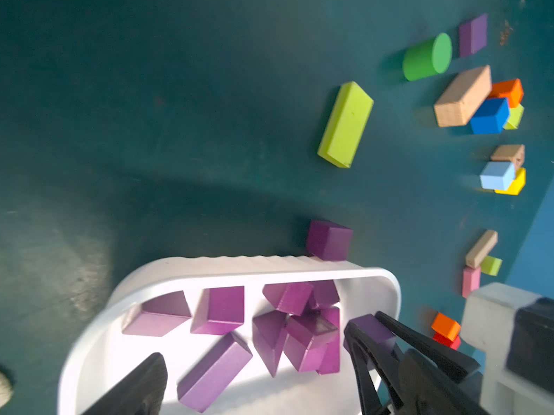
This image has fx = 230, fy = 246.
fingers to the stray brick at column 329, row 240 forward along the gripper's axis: 4.5 inches
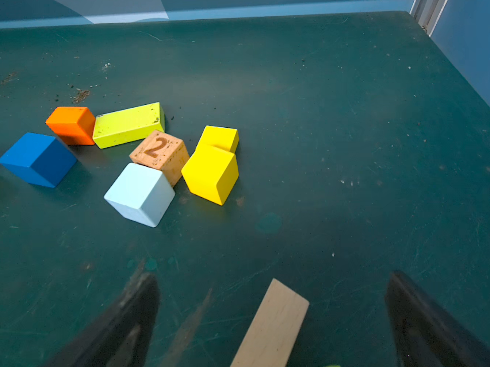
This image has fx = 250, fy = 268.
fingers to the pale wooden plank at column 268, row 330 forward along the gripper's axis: 0.7 inches
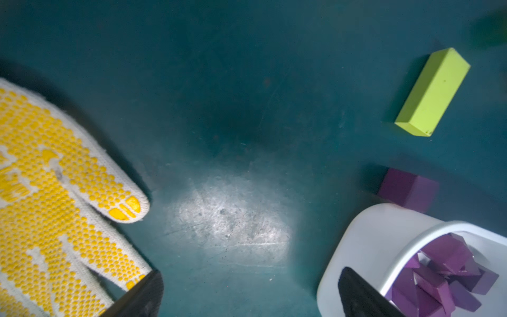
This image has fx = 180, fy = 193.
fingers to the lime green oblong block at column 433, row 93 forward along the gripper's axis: 3.8 inches
